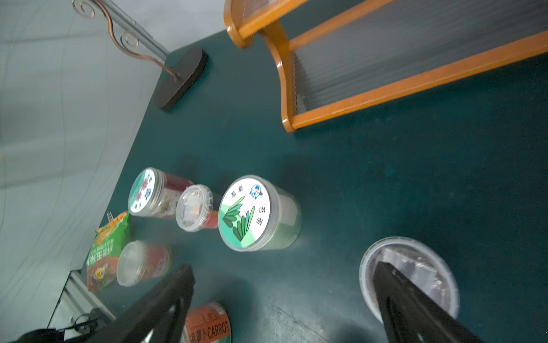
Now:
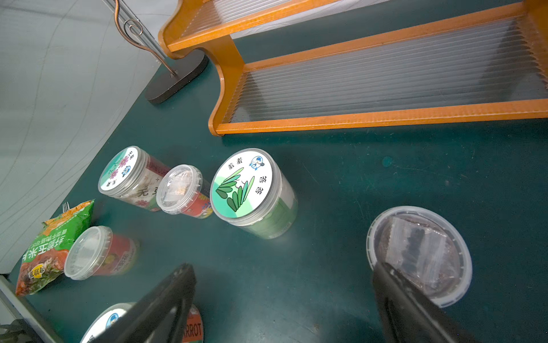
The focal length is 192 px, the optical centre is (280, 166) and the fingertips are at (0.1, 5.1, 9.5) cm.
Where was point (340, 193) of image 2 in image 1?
[341, 205]
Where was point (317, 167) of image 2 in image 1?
[320, 177]
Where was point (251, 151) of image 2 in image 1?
[250, 178]
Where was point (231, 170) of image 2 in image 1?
[234, 199]
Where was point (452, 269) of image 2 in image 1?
[441, 301]
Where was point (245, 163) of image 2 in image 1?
[246, 192]
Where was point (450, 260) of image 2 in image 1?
[439, 294]
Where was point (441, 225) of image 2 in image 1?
[431, 260]
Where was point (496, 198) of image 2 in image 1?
[504, 213]
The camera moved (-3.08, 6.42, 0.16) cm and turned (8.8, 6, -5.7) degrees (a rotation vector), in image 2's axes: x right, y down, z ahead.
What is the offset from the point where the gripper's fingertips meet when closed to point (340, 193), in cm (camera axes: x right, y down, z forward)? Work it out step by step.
Same point in image 1: (341, 205)
Lens distortion: small
Corrected for the turn = (341, 205) rotated by (-8.8, -6, 5.7) degrees = (316, 241)
Parallax in y = 241 - 193 = 48 px
Pixels from centre = 241 - 166 = 75 px
Depth = (focal length * move down - pixels from centre * move ahead) / parallax = (192 * 6.42 - 75 * 0.16) / 48 = (1232.64 - 12) / 48 = 1220.64 / 48 = 25.4 cm
Right of the camera ~ 7.9 cm
Down from the camera ~ 3.3 cm
Offset = (right, down, depth) - fingertips = (7.9, 3.3, 25.4) - (0.1, 5.1, 9.5) = (7.8, -1.8, 15.9) cm
If I closed now, would that point be between the fingertips? no
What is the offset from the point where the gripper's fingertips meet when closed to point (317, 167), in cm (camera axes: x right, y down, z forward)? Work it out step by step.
Same point in image 1: (320, 177)
Lens distortion: small
Corrected for the turn = (320, 177) rotated by (-8.8, -6, 5.7) degrees = (297, 210)
Parallax in y = 210 - 167 = 43 px
Pixels from centre = 210 - 166 = 44 px
Depth = (focal length * move down - pixels from centre * move ahead) / parallax = (192 * 6.42 - 44 * 0.16) / 43 = (1232.64 - 7.04) / 43 = 1225.6 / 43 = 28.5 cm
Right of the camera = (x - centre x) * depth / focal length = (317 - 280) * 28.5 / 192 = 5.5 cm
Down from the camera = (y - centre y) * depth / focal length = (167 - 166) * 28.5 / 192 = 0.1 cm
Offset = (right, down, depth) - fingertips = (5.5, 0.1, 28.5) - (0.1, 5.1, 9.5) = (5.4, -5.0, 19.0) cm
If I closed now, would that point be between the fingertips? no
